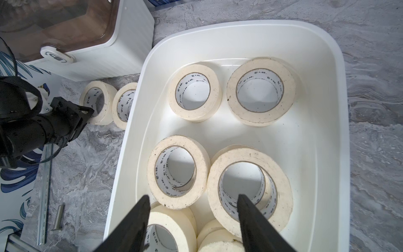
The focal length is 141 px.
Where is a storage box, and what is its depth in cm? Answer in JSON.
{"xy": [133, 130], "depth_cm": 28.7}
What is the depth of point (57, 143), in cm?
34.0
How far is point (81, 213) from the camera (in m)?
0.383
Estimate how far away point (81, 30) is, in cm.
28.0
